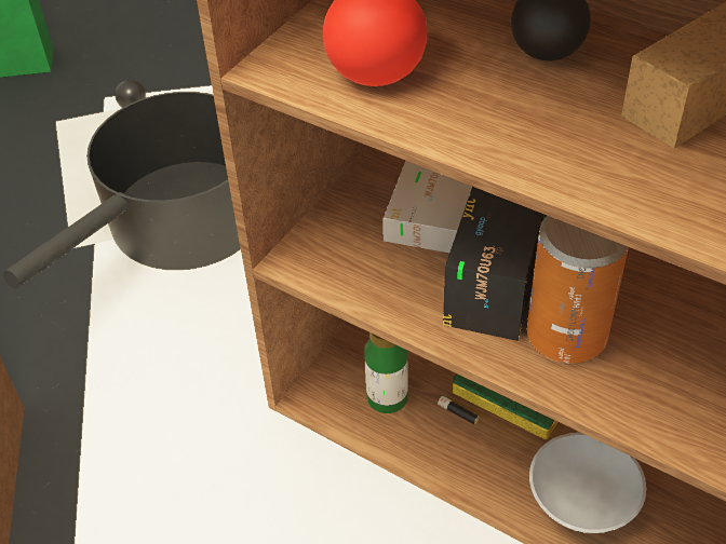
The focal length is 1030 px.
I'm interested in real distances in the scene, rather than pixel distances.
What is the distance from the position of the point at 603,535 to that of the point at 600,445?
0.088 meters

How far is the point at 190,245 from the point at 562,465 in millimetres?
489

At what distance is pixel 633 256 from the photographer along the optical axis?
911 millimetres

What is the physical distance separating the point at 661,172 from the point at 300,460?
0.512 m

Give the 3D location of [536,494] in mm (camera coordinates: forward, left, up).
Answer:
(958, -161, -208)

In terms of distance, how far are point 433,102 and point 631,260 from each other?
0.911 ft

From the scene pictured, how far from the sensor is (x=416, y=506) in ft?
3.267

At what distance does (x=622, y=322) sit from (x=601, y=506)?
21.3 centimetres

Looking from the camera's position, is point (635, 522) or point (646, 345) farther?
point (635, 522)

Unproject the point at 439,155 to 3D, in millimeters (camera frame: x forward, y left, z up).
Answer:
(694, -51, 78)

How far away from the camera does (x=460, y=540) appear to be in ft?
3.184

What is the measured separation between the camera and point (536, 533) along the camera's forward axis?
962 millimetres

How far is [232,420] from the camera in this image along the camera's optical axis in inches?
42.18

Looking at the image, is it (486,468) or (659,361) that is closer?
(659,361)

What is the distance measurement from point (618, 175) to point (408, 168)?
1.013 feet

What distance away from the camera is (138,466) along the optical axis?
40.81 inches

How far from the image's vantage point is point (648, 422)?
792 mm

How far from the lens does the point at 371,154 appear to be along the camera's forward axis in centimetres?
101.6

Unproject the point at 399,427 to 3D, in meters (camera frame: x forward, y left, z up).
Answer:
(1.046, -0.037, -0.159)

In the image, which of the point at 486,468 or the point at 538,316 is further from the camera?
the point at 486,468

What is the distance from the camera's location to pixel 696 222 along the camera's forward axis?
2.107ft
